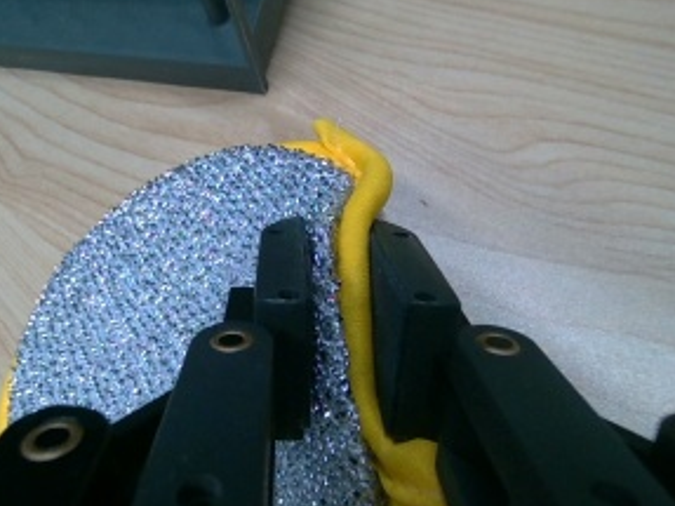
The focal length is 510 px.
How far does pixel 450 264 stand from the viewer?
0.460 feet

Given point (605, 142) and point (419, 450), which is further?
point (605, 142)

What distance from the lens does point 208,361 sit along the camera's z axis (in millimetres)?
65

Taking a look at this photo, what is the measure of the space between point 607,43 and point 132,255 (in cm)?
15.5

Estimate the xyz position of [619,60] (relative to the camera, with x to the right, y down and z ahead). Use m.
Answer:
(0.085, -0.058, 0.160)

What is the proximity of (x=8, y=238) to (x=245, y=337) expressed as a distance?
0.480 ft

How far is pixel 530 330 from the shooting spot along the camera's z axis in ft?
0.424

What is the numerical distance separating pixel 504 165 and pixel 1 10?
0.218m

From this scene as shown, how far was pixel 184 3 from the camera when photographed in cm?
18.1

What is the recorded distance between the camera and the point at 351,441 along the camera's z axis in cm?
8.2

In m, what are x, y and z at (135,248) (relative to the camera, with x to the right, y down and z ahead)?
(-0.042, -0.001, 0.102)

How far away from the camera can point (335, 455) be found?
0.267 ft

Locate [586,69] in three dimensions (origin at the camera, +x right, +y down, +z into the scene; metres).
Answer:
(0.075, -0.056, 0.161)

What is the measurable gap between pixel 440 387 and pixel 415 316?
0.012 meters

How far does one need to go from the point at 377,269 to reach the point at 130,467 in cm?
4.9

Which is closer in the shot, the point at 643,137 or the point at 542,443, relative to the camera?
the point at 542,443

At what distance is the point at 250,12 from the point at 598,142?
0.116m

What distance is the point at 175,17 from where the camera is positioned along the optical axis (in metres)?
0.182

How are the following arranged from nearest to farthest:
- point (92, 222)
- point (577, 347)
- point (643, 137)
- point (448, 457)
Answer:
point (448, 457), point (577, 347), point (643, 137), point (92, 222)

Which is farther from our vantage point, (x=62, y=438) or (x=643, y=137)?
(x=643, y=137)

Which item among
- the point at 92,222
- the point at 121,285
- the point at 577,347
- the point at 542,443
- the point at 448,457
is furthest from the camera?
the point at 92,222

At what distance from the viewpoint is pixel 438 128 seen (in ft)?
0.526

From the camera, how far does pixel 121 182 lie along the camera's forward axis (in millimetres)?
174
